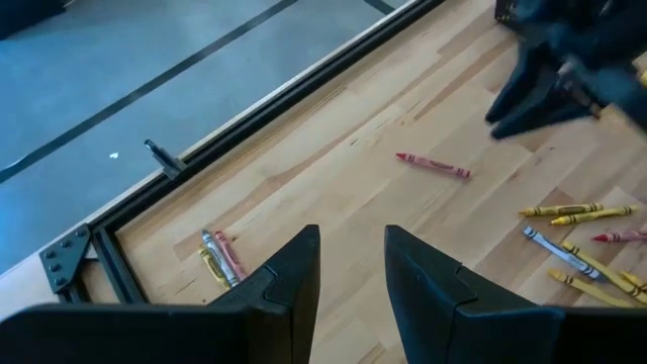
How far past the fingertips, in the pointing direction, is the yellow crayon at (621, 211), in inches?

~9.2 inches

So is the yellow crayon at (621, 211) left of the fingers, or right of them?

right

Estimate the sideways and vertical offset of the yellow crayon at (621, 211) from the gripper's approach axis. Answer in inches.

12.5 inches to the right, 3.8 inches down

